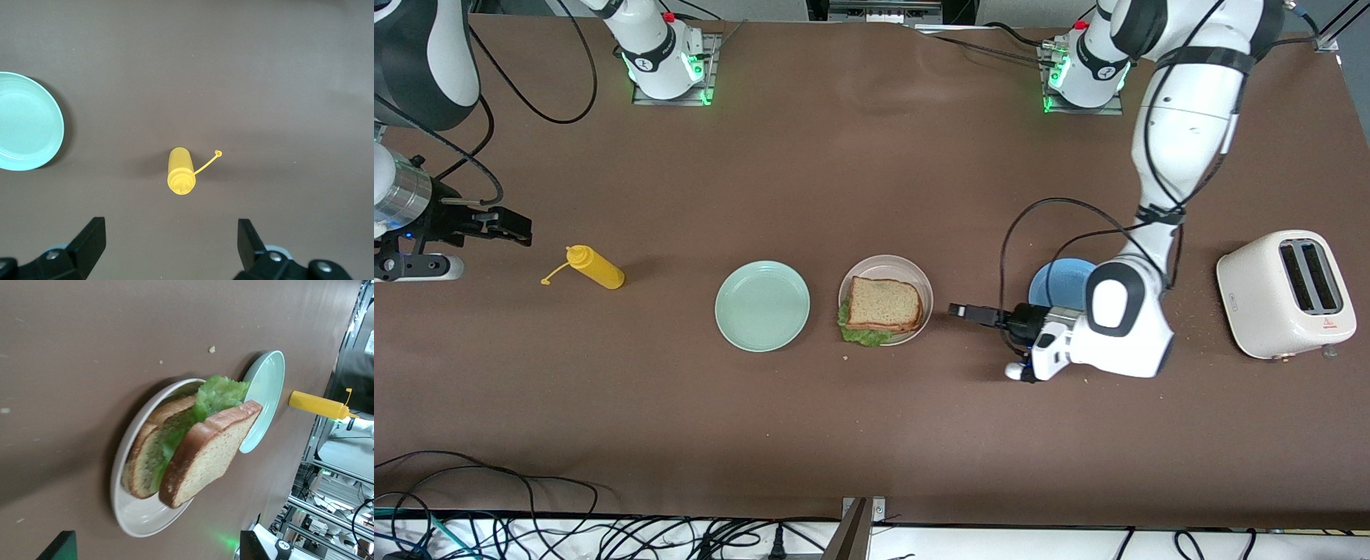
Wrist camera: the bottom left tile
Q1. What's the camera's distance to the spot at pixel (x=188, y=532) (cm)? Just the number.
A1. 49.9

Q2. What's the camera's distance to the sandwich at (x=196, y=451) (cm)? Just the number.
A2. 24.0

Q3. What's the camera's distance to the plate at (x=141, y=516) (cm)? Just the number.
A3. 33.1

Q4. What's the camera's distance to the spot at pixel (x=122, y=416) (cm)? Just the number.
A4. 26.5

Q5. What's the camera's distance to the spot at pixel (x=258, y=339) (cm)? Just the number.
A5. 47.9

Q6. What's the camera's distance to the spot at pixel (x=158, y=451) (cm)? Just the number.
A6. 28.6

